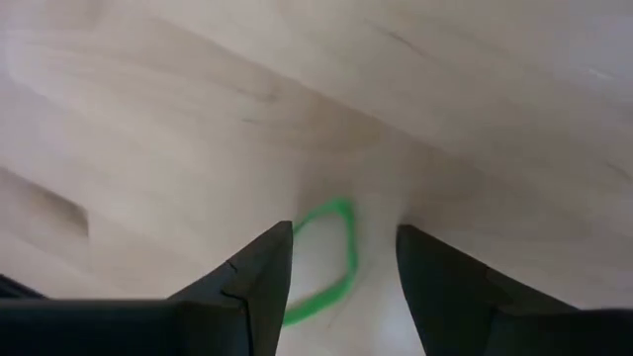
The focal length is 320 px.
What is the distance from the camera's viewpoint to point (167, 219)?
0.415 feet

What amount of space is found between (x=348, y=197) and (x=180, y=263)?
0.08 meters

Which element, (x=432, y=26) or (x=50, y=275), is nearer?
(x=432, y=26)

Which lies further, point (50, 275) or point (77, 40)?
point (50, 275)

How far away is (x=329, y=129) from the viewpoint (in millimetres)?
90

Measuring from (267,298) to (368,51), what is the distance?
0.06 metres

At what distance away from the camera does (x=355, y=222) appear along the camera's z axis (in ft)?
0.34

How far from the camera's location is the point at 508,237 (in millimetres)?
91

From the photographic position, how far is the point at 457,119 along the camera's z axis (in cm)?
8.0

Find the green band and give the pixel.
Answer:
(350, 246)

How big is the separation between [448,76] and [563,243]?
0.06 m

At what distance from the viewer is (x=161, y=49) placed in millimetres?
93

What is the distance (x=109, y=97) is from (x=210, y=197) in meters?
0.05

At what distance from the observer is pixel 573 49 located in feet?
0.22

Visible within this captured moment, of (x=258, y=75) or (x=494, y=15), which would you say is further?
(x=258, y=75)

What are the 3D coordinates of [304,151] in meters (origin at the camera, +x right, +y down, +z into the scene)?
(-0.004, -0.008, 0.096)

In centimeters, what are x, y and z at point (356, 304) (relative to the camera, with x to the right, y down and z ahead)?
(1.5, 4.6, 11.9)

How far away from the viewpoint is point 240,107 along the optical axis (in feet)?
0.31
